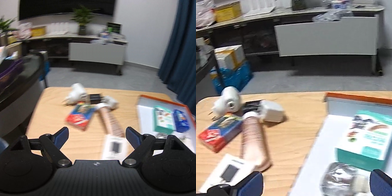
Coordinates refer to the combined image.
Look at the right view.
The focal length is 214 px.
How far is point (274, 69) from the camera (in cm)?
164.4
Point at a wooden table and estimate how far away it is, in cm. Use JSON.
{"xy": [292, 128], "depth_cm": 40.5}
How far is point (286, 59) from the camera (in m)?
1.783
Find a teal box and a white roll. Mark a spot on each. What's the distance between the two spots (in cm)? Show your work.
Teal box: at (365, 140), depth ≈ 30.7 cm
White roll: at (230, 98), depth ≈ 42.5 cm
Gap across the image ≈ 26.6 cm
Depth gap = 42.5 - 30.7 = 11.8 cm
Straight-line distance = sqrt(gap across the image^2 + depth gap^2) = sqrt(26.6^2 + 11.8^2) = 29.1 cm
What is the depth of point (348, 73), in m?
1.471
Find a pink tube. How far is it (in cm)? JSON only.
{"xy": [254, 142], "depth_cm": 34.9}
